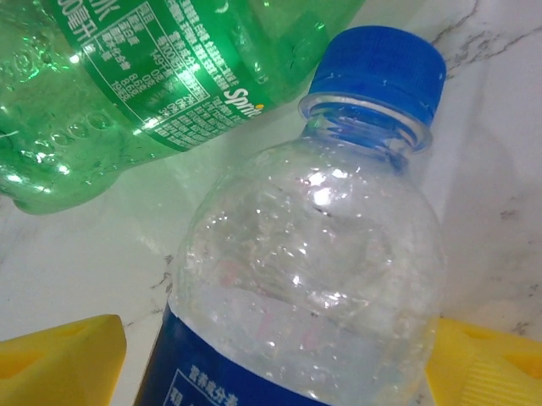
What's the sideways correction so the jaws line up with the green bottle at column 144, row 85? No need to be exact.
Looks like 3 cm to the left.
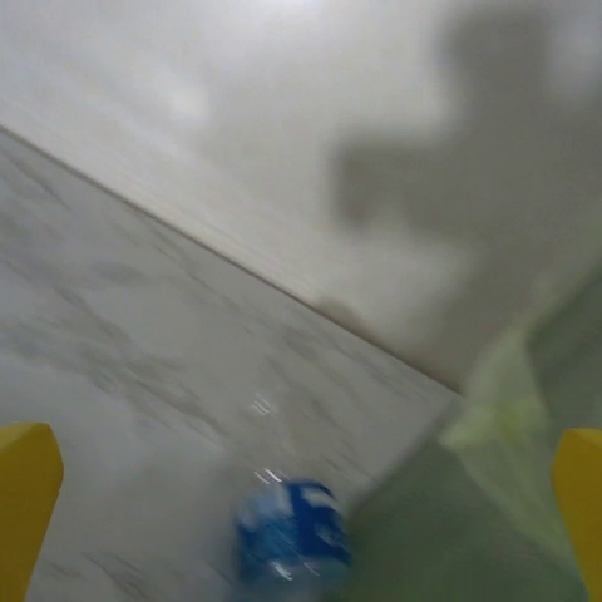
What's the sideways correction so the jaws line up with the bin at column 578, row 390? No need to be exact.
Looks like 11 cm to the right.
